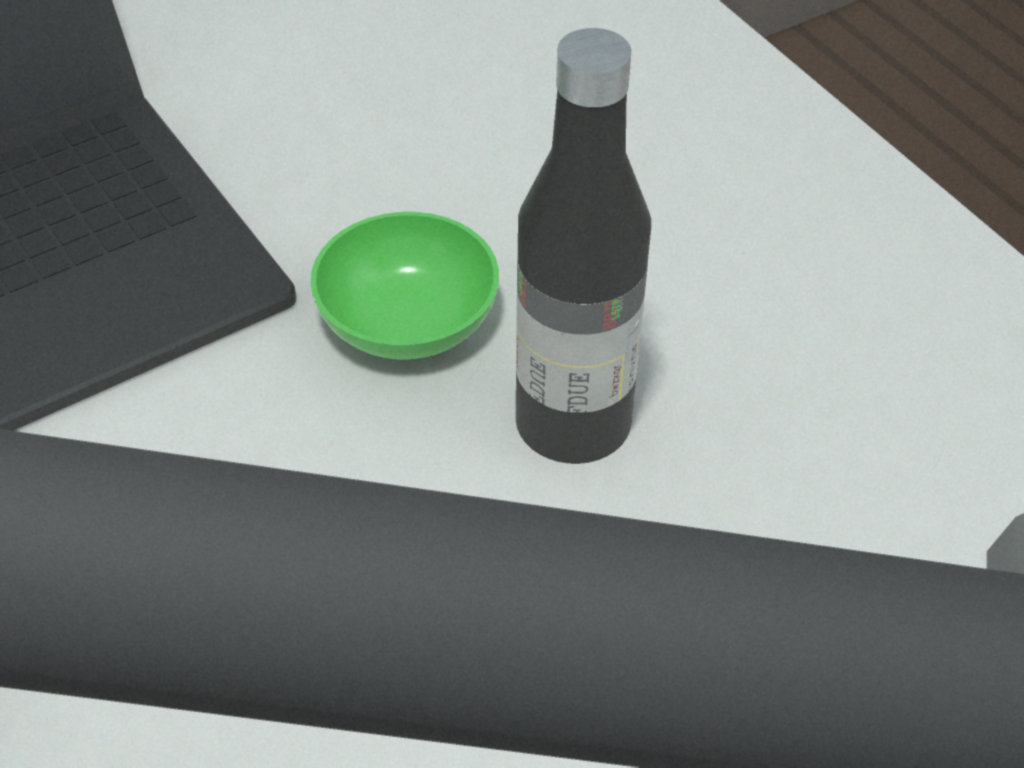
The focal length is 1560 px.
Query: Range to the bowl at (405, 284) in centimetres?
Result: 85.8
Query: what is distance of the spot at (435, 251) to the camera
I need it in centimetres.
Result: 85.9
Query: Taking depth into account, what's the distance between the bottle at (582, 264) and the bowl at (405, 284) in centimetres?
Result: 20.2
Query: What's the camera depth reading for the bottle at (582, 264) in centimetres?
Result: 67.6
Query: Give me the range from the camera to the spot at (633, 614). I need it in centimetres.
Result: 33.2
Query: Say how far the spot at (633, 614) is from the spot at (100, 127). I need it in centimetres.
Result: 68.8
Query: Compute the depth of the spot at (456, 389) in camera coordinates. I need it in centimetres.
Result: 81.3
